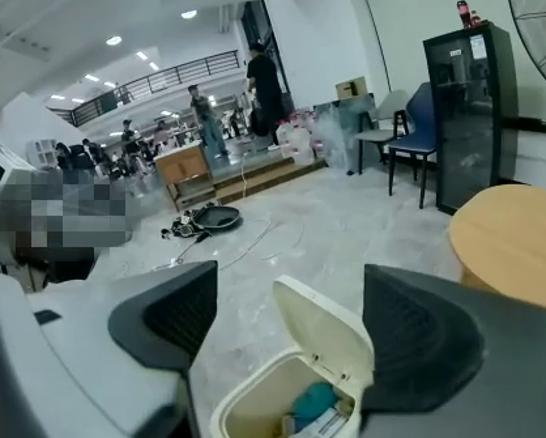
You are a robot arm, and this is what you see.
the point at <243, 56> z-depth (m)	3.492
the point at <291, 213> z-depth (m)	1.696
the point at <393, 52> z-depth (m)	1.302
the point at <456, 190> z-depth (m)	0.886
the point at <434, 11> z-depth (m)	0.698
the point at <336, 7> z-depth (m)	1.332
